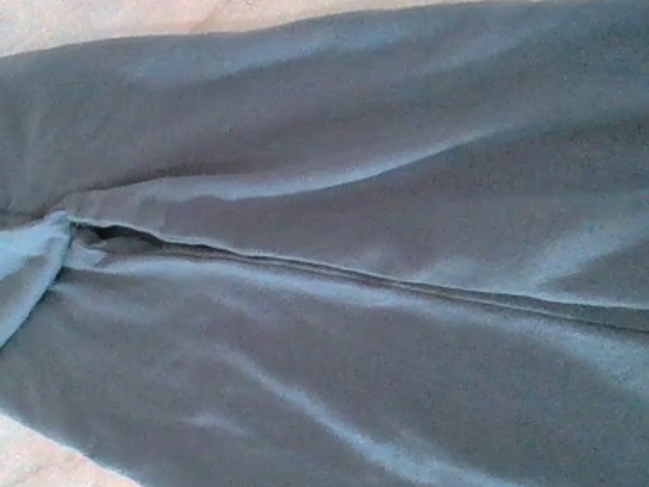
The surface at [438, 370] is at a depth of 0.252 metres.
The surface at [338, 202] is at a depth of 0.283 metres.
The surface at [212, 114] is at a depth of 0.330 metres.
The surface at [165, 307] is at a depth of 0.329 metres.
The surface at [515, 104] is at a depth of 0.250 metres.
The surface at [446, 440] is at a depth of 0.246 metres.
